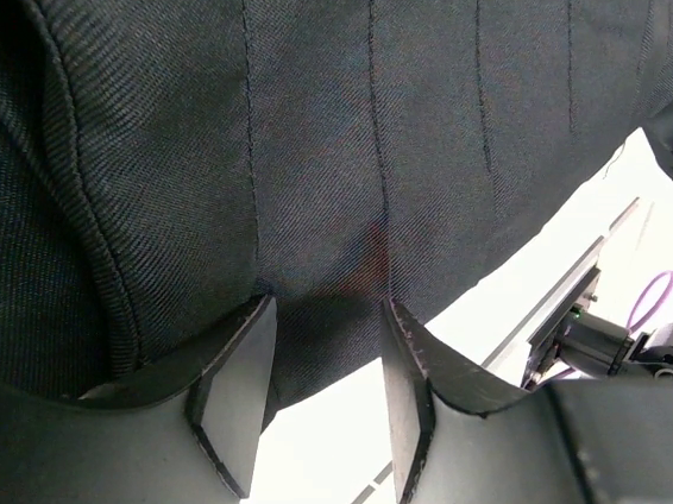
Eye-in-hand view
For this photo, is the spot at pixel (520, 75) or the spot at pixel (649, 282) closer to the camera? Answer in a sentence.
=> That's the spot at pixel (520, 75).
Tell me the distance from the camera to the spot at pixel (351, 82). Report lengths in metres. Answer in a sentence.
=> It's roughly 0.132m from the lens.
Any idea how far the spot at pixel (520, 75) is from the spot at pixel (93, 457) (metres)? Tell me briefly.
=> Somewhere around 0.188m.
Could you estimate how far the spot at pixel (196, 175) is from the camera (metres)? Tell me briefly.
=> Looks like 0.108m.
